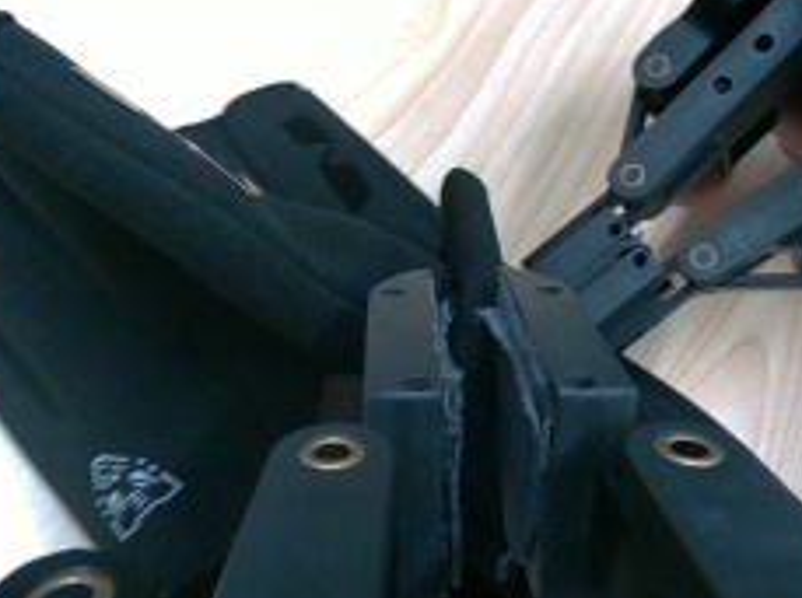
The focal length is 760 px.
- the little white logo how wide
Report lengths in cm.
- 1.3 cm
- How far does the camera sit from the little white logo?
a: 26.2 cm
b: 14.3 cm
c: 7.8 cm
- b: 14.3 cm
